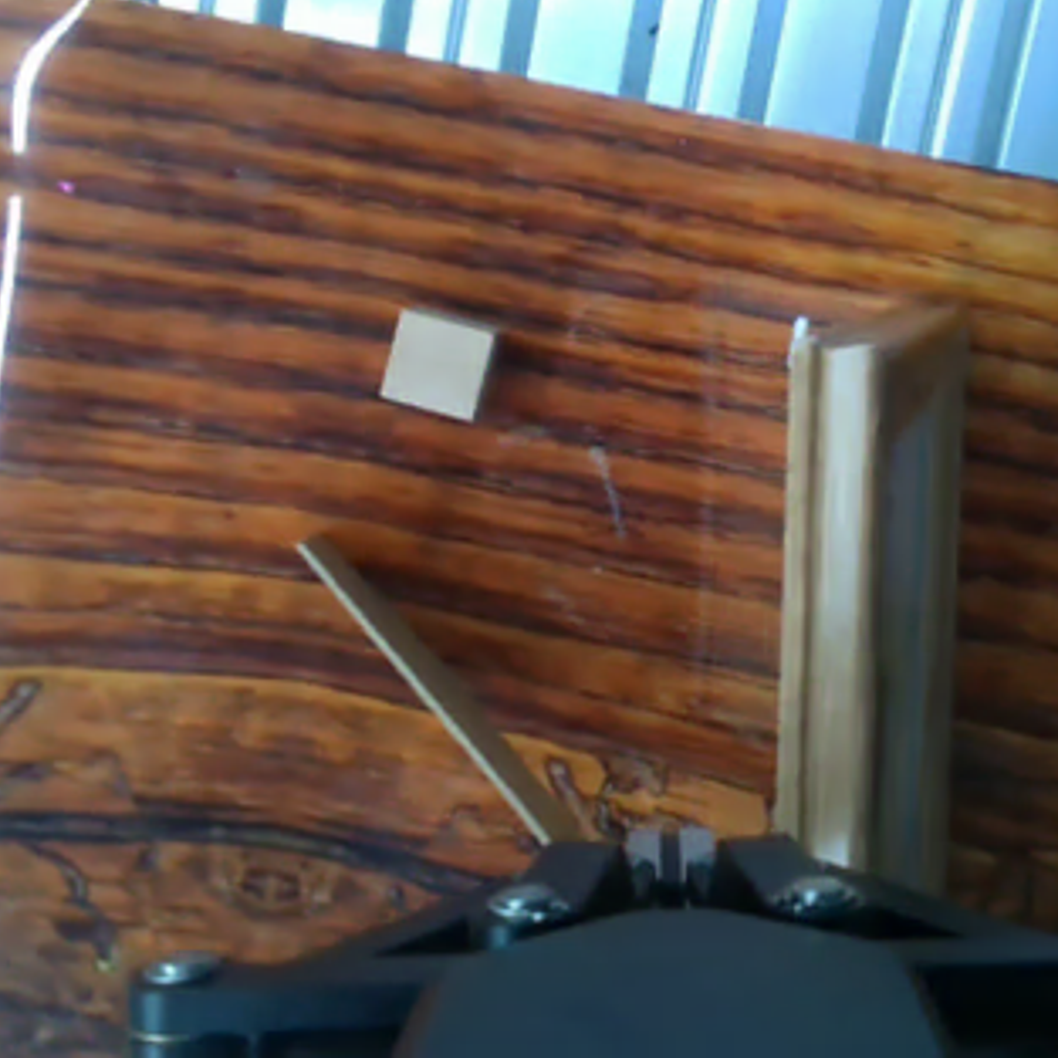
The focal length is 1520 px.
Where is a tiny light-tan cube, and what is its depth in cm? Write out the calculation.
Pixel: (444, 346)
Edges: (390, 351), (485, 375)
Size in pixels = √((485 - 390)² + (375 - 351)²) = 98 px
Physical size ≈ 3.1 cm
Distance = focal length × physical size / size in pixels = 1520 × 3.1 / 98 = 48.1 cm
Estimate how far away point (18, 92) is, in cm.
49.8
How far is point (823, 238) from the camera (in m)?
0.512
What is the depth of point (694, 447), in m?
0.520
